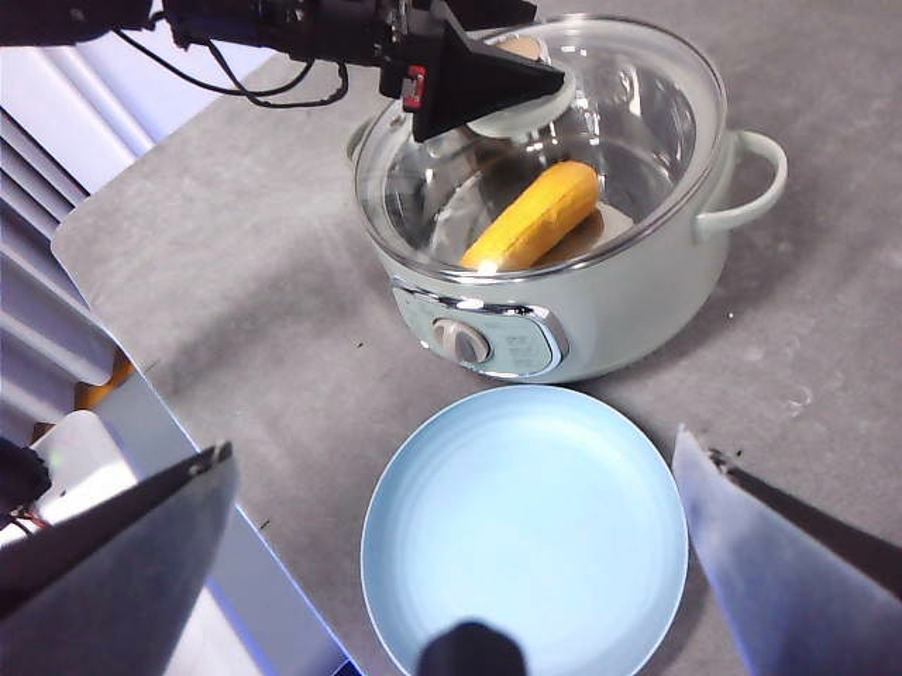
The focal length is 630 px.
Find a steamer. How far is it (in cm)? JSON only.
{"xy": [620, 323], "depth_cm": 38.7}
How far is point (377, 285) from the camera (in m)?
0.569
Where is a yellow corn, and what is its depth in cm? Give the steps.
Location: (532, 214)
Endpoints: (513, 201), (553, 247)
Size in the image = sqrt((553 - 513)^2 + (247 - 201)^2) = 61 px
Real size ≈ 4.3 cm
Depth = focal length * real size / size in the image = 630 * 4.3 / 61 = 44.4 cm
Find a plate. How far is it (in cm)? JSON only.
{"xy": [523, 528], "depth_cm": 40.4}
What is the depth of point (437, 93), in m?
0.359
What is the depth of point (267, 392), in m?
0.533
